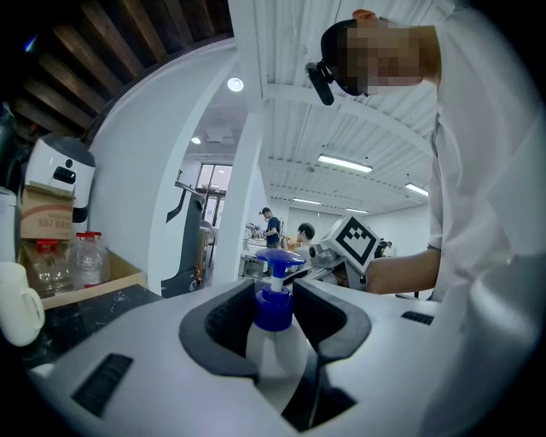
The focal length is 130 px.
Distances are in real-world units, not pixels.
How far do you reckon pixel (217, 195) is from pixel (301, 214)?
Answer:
4.07 m
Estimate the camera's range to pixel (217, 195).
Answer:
6.01 m
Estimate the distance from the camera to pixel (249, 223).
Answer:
5.60 m
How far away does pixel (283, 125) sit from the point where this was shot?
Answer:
1.96 m
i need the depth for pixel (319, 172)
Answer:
3.11 m
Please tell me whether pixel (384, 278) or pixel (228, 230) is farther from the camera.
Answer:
pixel (228, 230)
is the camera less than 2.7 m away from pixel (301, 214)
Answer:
no
